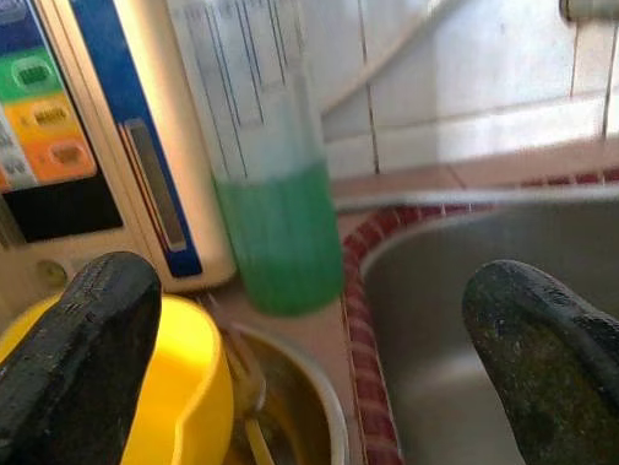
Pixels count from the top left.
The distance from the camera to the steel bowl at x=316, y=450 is 17.5 centimeters.
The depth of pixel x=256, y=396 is 19.9 centimeters.
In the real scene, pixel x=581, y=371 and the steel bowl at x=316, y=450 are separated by 12.4 centimeters, point to point.
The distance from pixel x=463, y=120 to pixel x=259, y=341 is 29.7 centimeters.
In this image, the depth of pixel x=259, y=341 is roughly 21.9 centimeters.
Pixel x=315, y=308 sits 28.0 centimeters from the camera.
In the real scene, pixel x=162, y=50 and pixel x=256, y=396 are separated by 15.9 centimeters, point to point.
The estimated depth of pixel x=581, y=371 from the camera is 7.2 centimeters.
